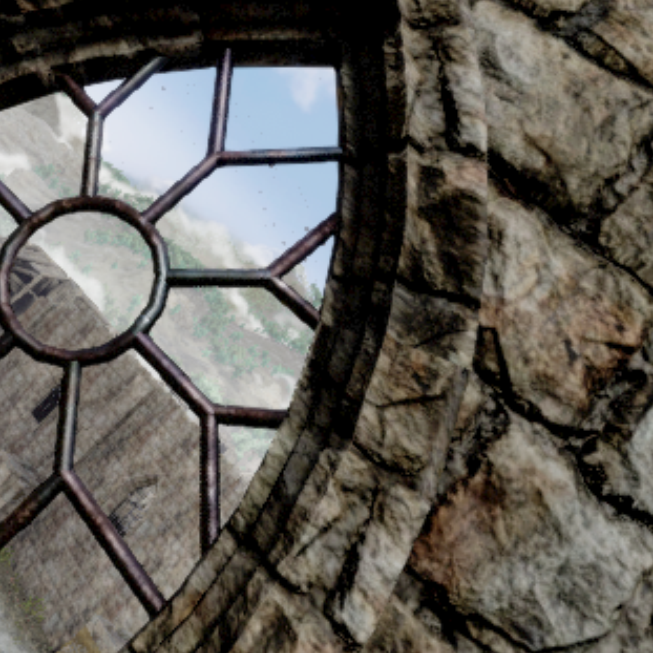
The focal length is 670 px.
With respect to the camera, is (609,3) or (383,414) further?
(609,3)

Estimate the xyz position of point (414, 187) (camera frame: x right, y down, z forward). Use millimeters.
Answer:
(197, -332, 1611)

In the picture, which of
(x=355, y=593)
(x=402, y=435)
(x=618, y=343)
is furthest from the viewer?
(x=618, y=343)

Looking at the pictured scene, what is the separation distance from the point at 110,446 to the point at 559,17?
103ft

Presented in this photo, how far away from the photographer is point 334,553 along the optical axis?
1.40 metres

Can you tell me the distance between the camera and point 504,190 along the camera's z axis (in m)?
1.65

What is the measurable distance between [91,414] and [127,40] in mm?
32486

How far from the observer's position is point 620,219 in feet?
5.46

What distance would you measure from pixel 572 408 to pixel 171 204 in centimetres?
108

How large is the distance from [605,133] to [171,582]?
2766 cm

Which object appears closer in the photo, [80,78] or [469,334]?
[469,334]

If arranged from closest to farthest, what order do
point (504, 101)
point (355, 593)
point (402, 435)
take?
1. point (355, 593)
2. point (402, 435)
3. point (504, 101)

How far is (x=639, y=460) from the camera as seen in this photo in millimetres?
1534

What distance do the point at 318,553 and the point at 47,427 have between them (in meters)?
34.2

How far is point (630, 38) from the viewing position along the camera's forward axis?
5.88ft

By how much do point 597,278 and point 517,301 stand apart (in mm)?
190

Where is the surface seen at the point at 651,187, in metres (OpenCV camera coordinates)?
(0.74, -0.34, 1.69)

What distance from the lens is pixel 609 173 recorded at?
1.69m

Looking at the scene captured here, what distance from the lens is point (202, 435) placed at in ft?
5.38

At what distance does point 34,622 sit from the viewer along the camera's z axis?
2667 centimetres

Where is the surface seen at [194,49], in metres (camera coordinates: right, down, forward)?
(-0.39, -0.82, 1.87)

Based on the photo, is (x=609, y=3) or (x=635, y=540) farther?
(x=609, y=3)

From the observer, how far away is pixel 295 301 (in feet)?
5.71
